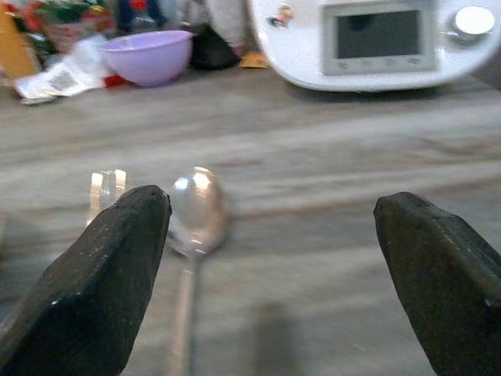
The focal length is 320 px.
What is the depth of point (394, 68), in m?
0.333
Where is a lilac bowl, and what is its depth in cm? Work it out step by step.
Location: (149, 59)
Endpoints: (108, 64), (190, 54)
Size in pixels = √((190 - 108)² + (64 - 54)²) = 83 px
True size ≈ 12.4 cm
Distance = focal length × true size / size in pixels = 320 × 12.4 / 83 = 47.8 cm
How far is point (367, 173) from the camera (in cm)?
24.5
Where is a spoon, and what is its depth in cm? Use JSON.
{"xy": [199, 221], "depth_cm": 20.1}
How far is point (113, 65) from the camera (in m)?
0.482
